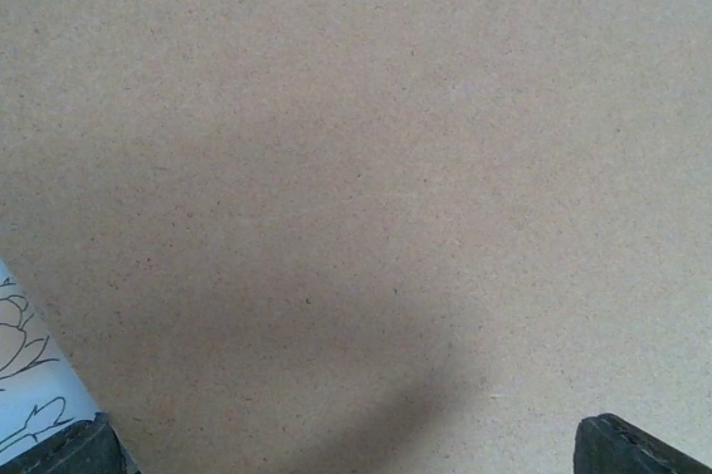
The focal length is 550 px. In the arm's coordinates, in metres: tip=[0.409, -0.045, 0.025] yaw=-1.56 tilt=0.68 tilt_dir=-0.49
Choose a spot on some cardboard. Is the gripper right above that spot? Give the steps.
Cardboard: at (427, 204)
Going straight down, the gripper lands at: (323, 437)
Offset right in the picture ≈ 0.024 m
Offset up in the picture ≈ 0.048 m
Picture right, in the arm's axes = (cos(yaw), sin(yaw)) = (cos(-1.56), sin(-1.56)) = (0.011, -1.000)
Picture up, in the arm's axes = (-sin(yaw), cos(yaw)) = (1.000, 0.011)
Move = offset right × picture right + offset up × picture up = 0.024 × (0.011, -1.000) + 0.048 × (1.000, 0.011) = (0.048, -0.023) m
Target = tip + move = (0.409, -0.045) + (0.048, -0.023) = (0.457, -0.068) m
Length of the move = √(0.048² + (-0.023)²) = 0.053 m
Lined up (within 0.02 m)? 0.053 ≥ 0.02, so no
